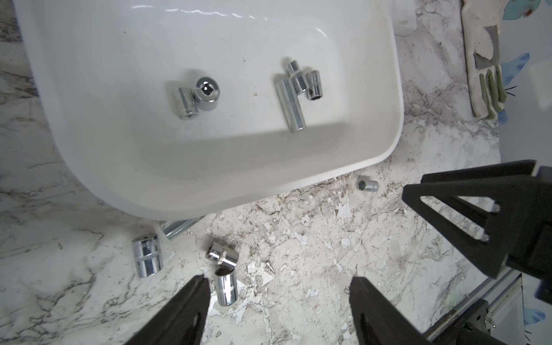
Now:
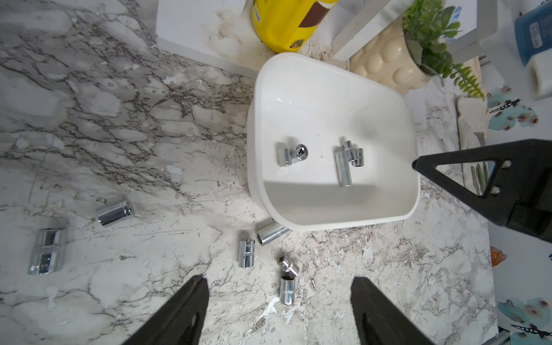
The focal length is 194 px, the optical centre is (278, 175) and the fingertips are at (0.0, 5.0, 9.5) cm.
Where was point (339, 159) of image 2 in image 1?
[282, 92]
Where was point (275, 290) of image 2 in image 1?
[212, 287]
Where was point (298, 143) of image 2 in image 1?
[201, 77]
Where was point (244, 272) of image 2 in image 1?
[157, 278]
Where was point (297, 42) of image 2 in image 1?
out of view
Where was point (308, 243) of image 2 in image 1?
[253, 219]
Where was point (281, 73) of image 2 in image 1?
out of view
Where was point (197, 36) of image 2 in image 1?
out of view
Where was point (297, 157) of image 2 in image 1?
[206, 100]
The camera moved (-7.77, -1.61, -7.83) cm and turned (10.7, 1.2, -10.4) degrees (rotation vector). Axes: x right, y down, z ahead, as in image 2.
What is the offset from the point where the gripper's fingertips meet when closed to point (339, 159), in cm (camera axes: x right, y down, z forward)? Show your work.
Same point in image 1: (282, 92)
Lens distortion: small
With the camera's turn undone = (282, 92) rotated by (-10.7, -1.2, 10.4) degrees = (289, 134)
Shift in x = 289 - 339 = -50 px
Pixels from centre = 289 - 278 = 11 px
Depth = (focal length * move right - pixels from centre * move ahead) / shift = (194 * (-7.77) - 11 * (-7.83)) / (-50) = (-1507.38 - (-86.13)) / (-50) = -1421.25 / (-50) = 28.4 cm
Right of the camera = (x - centre x) * depth / focal length = (339 - 278) * 28.4 / 194 = 8.9 cm
Down from the camera = (y - centre y) * depth / focal length = (159 - 175) * 28.4 / 194 = -2.3 cm
From the fingertips = (right, down, depth) - fingertips = (8.9, -2.3, 28.4) - (0.0, 5.0, 9.5) = (8.9, -7.3, 18.9) cm
Would closing now pinch that exact spot? no
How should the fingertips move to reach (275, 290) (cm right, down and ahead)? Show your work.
Same point in image 1: (212, 287)
Lens distortion: small
With the camera's turn undone = (212, 287) rotated by (-10.7, -1.2, 10.4) degrees = (173, 326)
Shift in x = 173 - 275 = -102 px
Pixels from centre = 173 - 278 = -105 px
Depth = (focal length * move right - pixels from centre * move ahead) / shift = (194 * (-7.77) - (-105) * (-7.83)) / (-102) = (-1507.38 - 822.15) / (-102) = -2329.53 / (-102) = 22.8 cm
Right of the camera ~ -0.3 cm
Down from the camera ~ 12.6 cm
From the fingertips = (right, down, depth) - fingertips = (-0.3, 12.6, 22.8) - (0.0, 5.0, 9.5) = (-0.3, 7.6, 13.3) cm
Would closing now pinch that exact spot? no
